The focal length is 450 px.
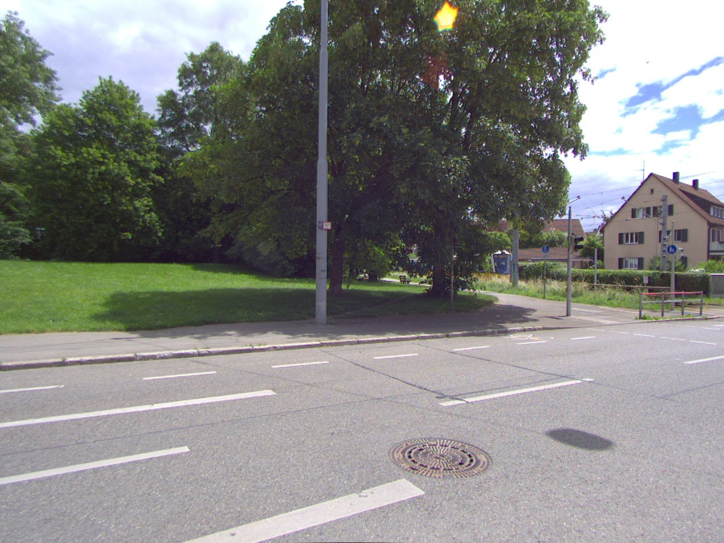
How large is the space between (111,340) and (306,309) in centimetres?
633

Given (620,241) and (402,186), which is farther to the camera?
(620,241)

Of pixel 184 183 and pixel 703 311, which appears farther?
pixel 184 183

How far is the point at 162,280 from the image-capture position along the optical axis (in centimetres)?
2278

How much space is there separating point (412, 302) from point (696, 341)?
8456mm

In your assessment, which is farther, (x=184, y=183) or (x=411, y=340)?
(x=184, y=183)

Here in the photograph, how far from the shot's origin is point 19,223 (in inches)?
1475

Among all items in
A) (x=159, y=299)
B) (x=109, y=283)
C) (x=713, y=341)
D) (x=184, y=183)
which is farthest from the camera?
(x=184, y=183)

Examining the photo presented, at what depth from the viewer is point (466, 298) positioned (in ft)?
61.1

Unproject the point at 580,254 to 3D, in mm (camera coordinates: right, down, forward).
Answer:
(25670, -1934, 52869)

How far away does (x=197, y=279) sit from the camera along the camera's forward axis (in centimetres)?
2373

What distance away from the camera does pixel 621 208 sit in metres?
53.9

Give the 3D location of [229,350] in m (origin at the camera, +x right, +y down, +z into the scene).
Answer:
(-2.57, 1.47, 8.59)

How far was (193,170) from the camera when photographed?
17.9m

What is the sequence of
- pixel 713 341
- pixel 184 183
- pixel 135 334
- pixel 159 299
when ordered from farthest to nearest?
1. pixel 184 183
2. pixel 159 299
3. pixel 713 341
4. pixel 135 334

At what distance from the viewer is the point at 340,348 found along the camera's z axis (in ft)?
29.2

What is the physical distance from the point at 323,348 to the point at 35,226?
4071 cm

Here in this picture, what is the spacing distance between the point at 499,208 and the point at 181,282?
1608 cm

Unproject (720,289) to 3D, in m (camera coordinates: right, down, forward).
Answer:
(23.16, 1.15, 29.34)

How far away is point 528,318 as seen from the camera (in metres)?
14.3

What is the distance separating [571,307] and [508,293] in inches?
268

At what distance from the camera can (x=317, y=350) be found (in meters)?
8.94

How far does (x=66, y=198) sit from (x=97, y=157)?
3.71 m
